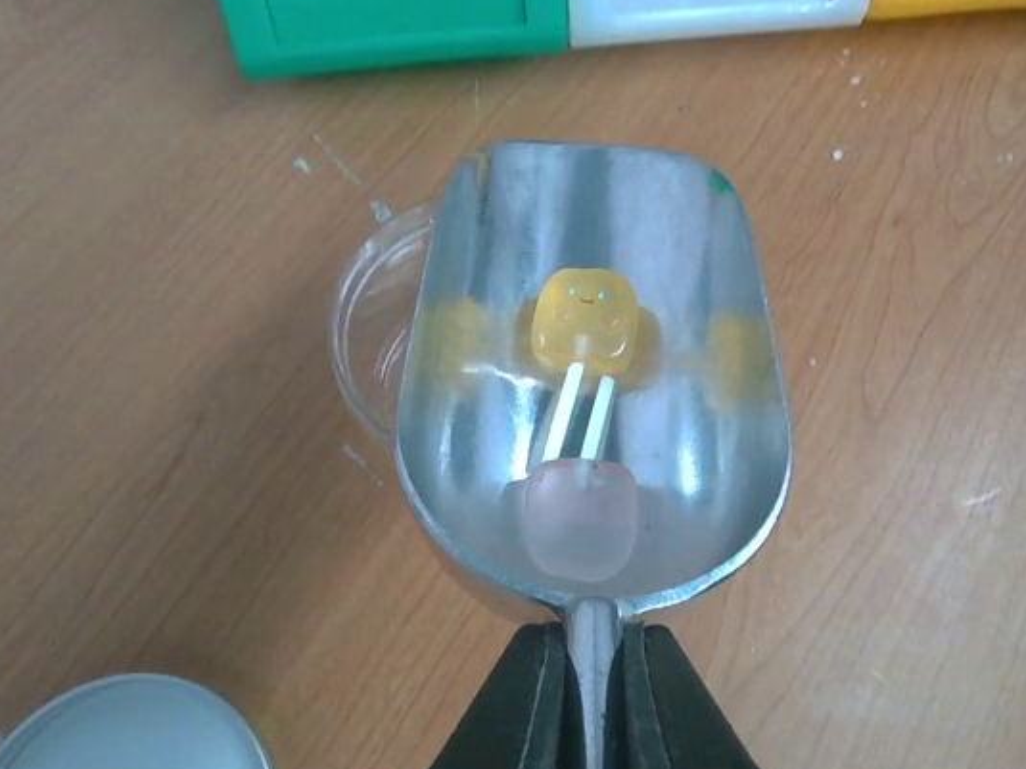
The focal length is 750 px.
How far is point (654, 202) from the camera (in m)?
0.152
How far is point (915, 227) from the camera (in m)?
0.302
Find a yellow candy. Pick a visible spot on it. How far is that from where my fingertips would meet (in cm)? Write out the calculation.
Where the fingertips would meet: pixel (596, 673), depth ~ 9.5 cm
Yellow candy: pixel (587, 311), depth ~ 14.1 cm
Ahead = object depth - fingertip depth = 14.1 - 9.5 = 4.6 cm
Right of the fingertips ~ -0.1 cm
Down from the fingertips ~ -5.1 cm
Total distance = sqrt(ahead**2 + right**2 + down**2) = sqrt(4.6**2 + (-0.1)**2 + (-5.1)**2) = 6.9 cm
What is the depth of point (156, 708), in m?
0.221
